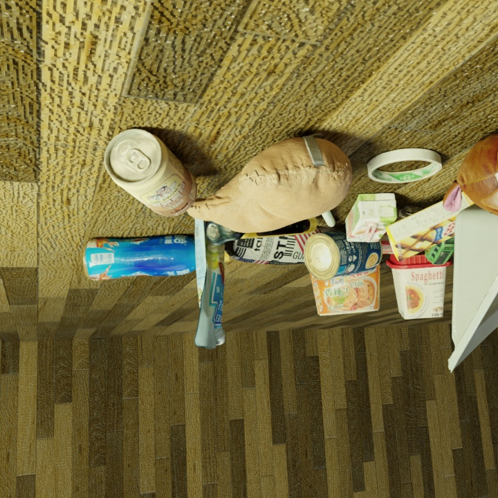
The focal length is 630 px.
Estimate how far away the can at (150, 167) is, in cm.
64.0
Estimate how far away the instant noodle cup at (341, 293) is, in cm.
123.7
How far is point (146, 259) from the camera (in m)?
0.97
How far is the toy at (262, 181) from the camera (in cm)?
69.0
